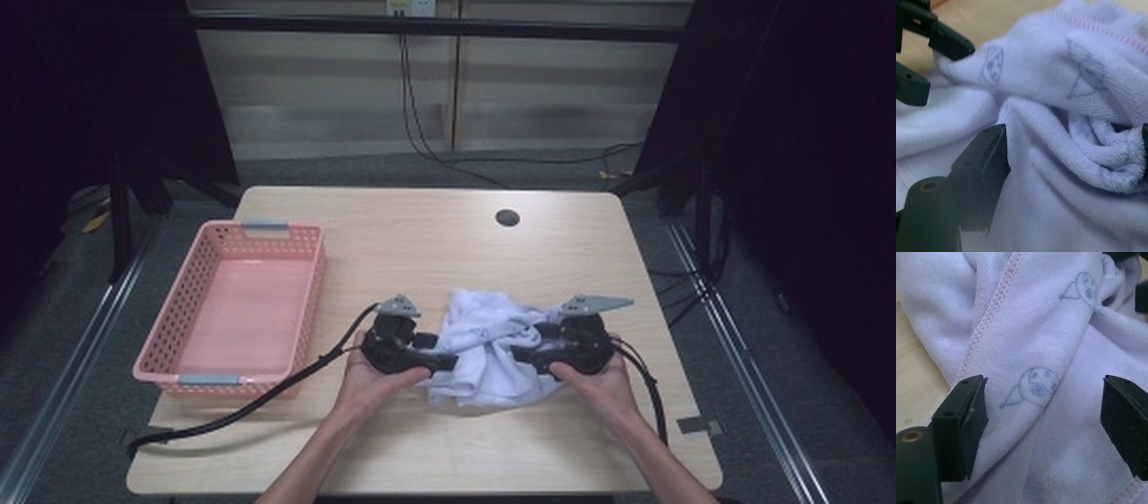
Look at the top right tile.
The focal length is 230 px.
distance from the surface at 911,115 to the towel at pixel 1083,136 (centimetres): 13.6
the towel at pixel 1083,136 z-depth (centimetres): 11.8
the surface at 1128,187-the surface at 911,115 closer to camera: surface at 1128,187
depth at the surface at 988,193 (centimetres): 7.8
camera proximity the surface at 1089,222 vs the surface at 975,96: surface at 1089,222
depth of the surface at 1055,67 (centimetres): 11.9
the surface at 1027,50 z distance from camera (centimetres): 13.5
distance the surface at 988,193 to the surface at 1089,222 (centimetres): 5.0
